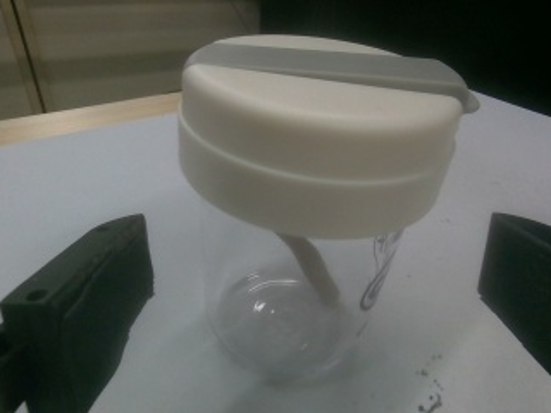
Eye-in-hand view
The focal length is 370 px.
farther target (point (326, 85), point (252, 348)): point (252, 348)
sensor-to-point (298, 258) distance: 99 mm
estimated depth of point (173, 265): 195 mm
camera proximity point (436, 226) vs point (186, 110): point (186, 110)
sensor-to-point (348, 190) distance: 85 mm
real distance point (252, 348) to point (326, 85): 98 mm
